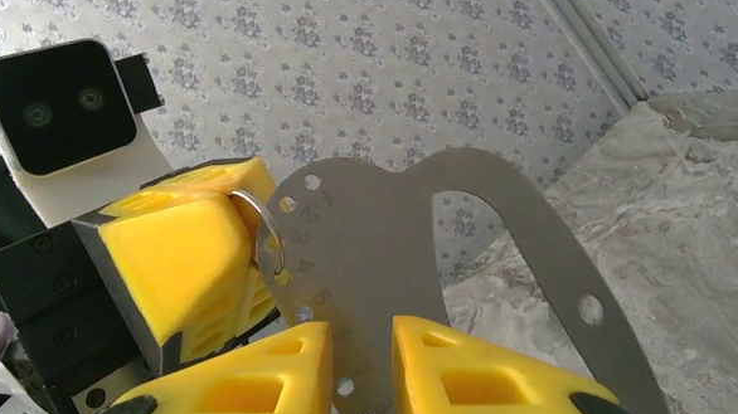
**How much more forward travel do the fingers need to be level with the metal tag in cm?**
3.2 centimetres

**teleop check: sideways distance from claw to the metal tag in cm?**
left by 0.2 centimetres

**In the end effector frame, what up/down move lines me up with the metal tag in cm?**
up by 0.6 centimetres

